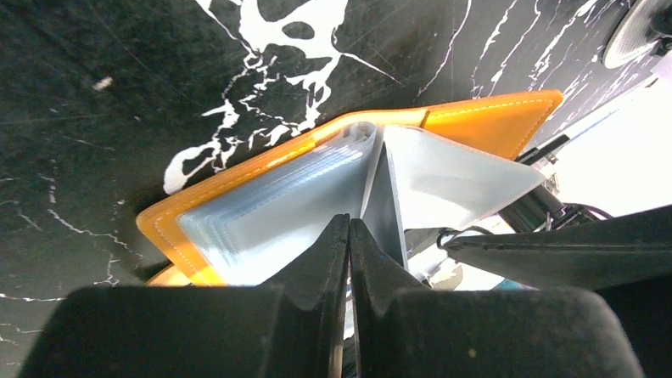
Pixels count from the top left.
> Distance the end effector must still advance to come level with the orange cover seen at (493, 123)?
~30 millimetres
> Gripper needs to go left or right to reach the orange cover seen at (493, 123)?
Right
